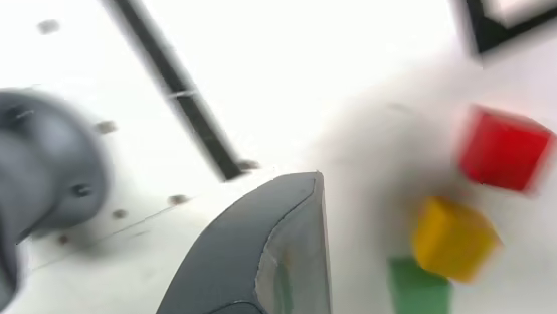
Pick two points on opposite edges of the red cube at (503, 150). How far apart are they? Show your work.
True size ≈ 5.1 cm
Edges: (464, 140), (546, 162)
Size in pixels = √((546 − 464)² + (162 − 140)²) = 85 px
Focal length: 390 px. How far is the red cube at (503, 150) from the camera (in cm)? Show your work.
Depth = focal length × true size ÷ size in pixels = 390 × 5.1 ÷ 85 = 23.4 cm
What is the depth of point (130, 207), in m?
0.30
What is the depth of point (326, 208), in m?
0.30
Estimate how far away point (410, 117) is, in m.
0.26
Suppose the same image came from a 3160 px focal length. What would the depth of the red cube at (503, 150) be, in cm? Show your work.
Depth = focal length × true size ÷ size in pixels = 3160 × 5.1 ÷ 85 = 189.6 cm
